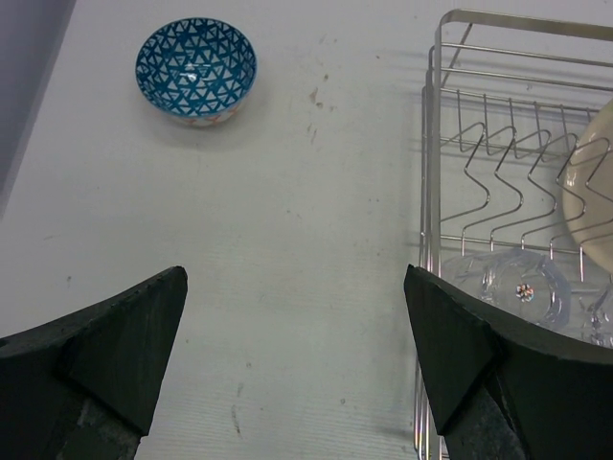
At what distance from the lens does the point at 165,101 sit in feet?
1.274

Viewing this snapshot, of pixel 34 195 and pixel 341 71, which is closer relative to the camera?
pixel 34 195

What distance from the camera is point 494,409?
3.23 inches

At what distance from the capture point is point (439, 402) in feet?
0.362

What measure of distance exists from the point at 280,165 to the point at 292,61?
5.26 inches

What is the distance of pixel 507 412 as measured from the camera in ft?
0.252

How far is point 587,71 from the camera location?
0.456 m

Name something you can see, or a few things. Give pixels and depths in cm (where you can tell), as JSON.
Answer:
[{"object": "glass", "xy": [522, 287]}, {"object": "bowl", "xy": [197, 69], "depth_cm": 40.8}]

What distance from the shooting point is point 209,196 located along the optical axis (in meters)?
0.386

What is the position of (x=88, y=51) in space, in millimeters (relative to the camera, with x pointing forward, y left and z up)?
(424, 258, 209)

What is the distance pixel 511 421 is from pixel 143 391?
3.75 inches

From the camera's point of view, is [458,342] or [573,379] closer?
[573,379]

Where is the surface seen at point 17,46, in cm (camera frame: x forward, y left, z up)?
(41.3, 32.9, 20.8)

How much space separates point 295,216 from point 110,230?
0.609ft

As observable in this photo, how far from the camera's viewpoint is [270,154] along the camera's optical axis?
15.86 inches

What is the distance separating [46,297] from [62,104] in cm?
21.0

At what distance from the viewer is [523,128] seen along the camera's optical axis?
1.402ft

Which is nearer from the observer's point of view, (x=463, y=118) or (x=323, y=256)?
(x=323, y=256)
